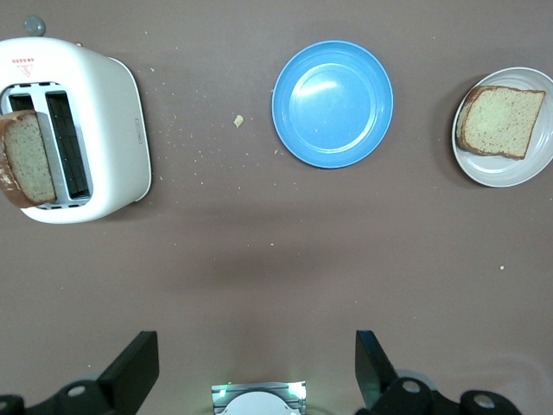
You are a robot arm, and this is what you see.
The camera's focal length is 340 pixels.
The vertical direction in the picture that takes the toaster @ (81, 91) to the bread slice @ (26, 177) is down.
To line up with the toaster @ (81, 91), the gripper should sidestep left.
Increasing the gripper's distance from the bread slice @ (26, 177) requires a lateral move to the right.
